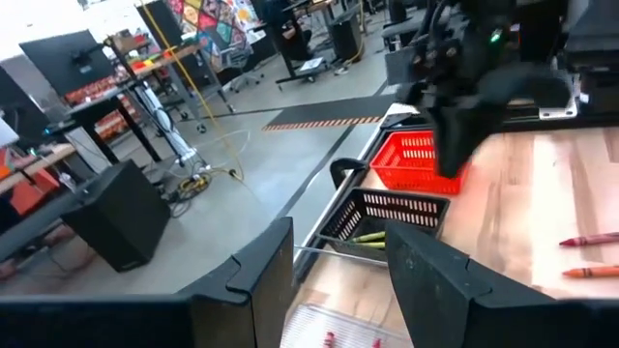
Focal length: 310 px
> Taking rightward in the camera view as positive, is the sideways position of the orange crayon at pixel (583,272) minus that of the gripper positive or negative?
positive
> Which side of the image centre has room free of the orange crayon at pixel (583,272), left or right?
left
